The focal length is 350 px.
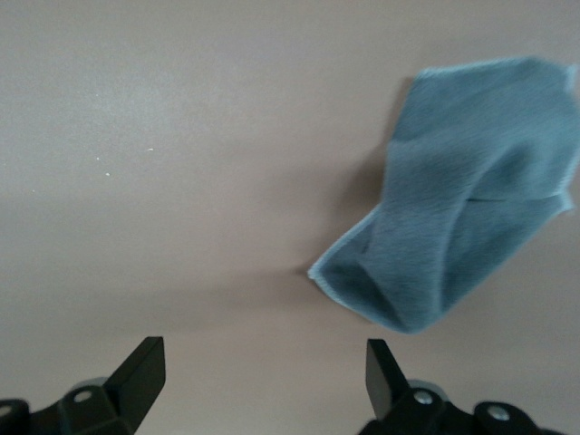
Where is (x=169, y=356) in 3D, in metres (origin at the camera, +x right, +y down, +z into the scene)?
(-0.103, 0.116, 0.293)

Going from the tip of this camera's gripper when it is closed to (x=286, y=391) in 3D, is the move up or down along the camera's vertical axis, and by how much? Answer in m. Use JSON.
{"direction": "down", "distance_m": 0.088}

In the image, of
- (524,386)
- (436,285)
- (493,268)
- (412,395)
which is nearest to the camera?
(412,395)

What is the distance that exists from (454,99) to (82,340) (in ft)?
1.137

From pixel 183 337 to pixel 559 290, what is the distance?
0.305 meters

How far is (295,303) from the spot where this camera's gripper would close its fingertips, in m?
0.119

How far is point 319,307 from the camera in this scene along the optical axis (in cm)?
28.2

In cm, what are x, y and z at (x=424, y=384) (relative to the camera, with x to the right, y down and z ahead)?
(11.2, 14.0, 29.4)

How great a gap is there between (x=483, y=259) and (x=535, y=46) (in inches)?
6.01

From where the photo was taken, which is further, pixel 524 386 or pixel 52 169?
pixel 524 386

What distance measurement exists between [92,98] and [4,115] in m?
0.068

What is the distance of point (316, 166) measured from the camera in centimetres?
26.0

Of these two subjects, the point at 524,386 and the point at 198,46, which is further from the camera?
the point at 524,386

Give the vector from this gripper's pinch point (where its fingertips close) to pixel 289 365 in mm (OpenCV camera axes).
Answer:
(8, 63, 129)

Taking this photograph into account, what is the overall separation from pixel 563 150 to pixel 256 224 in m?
0.211

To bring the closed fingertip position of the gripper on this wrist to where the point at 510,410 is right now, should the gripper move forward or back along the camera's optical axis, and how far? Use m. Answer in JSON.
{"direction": "back", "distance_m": 0.068}

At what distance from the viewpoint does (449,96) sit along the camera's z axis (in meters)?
0.242

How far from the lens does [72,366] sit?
0.297 metres

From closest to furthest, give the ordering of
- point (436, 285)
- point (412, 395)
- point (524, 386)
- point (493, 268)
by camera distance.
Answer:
point (412, 395)
point (436, 285)
point (493, 268)
point (524, 386)

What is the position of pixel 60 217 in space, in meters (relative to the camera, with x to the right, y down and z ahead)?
(-0.180, -0.001, 0.270)

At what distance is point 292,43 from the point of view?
9.53 inches

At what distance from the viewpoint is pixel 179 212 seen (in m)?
0.268

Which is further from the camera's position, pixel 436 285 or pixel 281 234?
pixel 281 234

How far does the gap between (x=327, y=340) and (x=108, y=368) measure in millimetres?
188

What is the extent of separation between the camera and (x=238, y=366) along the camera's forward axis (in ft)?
0.965

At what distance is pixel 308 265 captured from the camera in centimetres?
27.5

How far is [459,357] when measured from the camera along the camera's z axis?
0.948 ft
